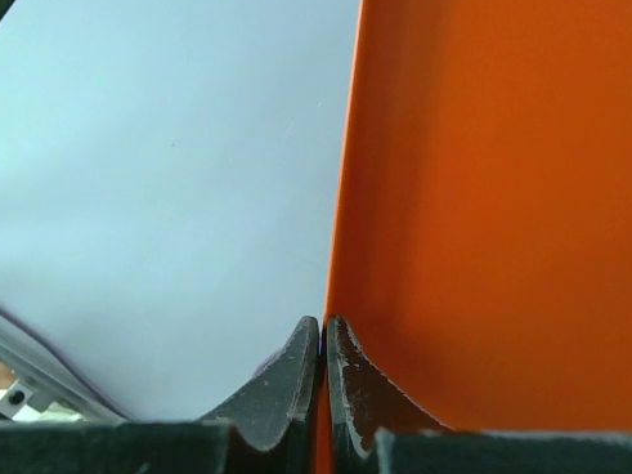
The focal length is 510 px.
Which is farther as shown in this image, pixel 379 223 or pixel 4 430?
pixel 379 223

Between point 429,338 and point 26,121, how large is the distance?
80.4 centimetres

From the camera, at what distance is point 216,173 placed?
81.3 cm

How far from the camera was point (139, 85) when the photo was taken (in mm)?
771

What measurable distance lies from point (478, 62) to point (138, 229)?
2.460 ft

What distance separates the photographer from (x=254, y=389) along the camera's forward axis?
0.09 meters

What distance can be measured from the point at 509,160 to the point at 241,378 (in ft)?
2.74

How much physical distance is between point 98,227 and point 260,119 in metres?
0.31

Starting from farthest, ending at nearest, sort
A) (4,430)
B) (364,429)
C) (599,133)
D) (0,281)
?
1. (0,281)
2. (599,133)
3. (364,429)
4. (4,430)

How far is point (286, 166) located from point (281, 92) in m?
0.12

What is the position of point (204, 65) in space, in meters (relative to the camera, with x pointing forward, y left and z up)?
(0.771, 0.167, 0.257)

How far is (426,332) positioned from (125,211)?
2.461ft

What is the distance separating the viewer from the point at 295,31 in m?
0.77

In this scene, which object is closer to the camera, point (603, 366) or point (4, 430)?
point (4, 430)

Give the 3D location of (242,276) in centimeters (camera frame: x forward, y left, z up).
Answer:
(85.9, 12.4, -6.7)

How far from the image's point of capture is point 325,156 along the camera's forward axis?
81.9 cm

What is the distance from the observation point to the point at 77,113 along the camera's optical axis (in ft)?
2.54

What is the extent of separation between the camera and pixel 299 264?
0.86 m

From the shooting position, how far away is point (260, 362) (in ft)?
2.96

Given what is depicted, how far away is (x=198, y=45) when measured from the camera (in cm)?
76.3

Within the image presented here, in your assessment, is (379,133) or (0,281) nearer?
(379,133)

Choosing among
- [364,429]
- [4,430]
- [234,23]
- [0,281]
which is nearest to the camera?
[4,430]

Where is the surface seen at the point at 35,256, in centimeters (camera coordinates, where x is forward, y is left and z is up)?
(82.4, 45.1, -3.2)
